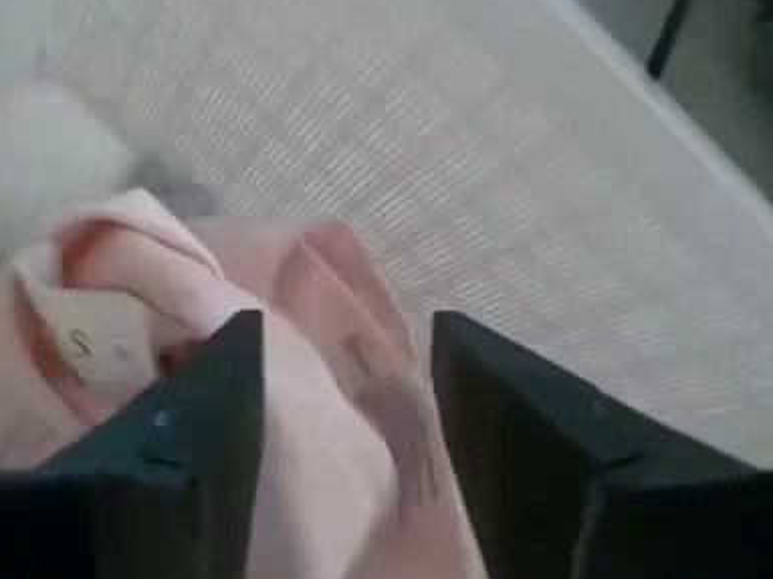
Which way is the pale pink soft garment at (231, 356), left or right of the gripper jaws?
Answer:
left
